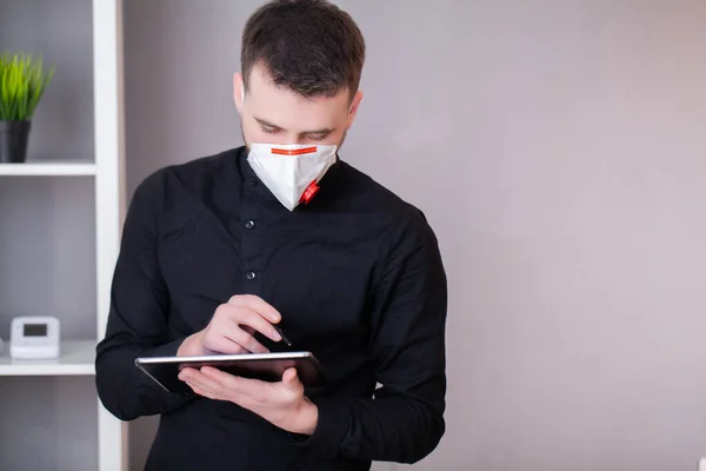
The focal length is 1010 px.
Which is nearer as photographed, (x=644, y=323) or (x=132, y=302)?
(x=132, y=302)

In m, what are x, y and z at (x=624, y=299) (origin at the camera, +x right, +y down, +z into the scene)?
(0.77, 0.18, 2.88)

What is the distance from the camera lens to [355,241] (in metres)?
1.85

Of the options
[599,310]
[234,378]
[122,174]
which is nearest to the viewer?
[234,378]

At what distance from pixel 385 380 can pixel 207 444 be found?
1.11 feet

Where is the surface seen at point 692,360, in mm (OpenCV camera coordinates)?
(984, 363, 2926)

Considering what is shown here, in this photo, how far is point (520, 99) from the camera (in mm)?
2795

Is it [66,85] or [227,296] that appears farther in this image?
[66,85]

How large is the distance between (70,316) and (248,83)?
4.02ft

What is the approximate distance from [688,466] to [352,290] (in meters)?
1.63

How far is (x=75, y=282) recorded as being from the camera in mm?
2691

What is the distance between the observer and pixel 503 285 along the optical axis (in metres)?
2.84

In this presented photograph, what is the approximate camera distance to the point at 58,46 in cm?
262

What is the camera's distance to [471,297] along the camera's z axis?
2840 millimetres

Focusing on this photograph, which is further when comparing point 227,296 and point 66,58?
point 66,58

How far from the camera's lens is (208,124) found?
2723 mm

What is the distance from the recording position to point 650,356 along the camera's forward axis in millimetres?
2908

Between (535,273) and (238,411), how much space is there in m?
1.28

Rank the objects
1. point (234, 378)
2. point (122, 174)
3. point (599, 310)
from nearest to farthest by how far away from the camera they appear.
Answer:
point (234, 378), point (122, 174), point (599, 310)

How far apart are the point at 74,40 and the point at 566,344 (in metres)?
1.58

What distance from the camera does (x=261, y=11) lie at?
178 centimetres

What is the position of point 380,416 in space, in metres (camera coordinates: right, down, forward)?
(0.05, 0.31, 1.76)

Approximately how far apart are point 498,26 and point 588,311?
2.76 feet
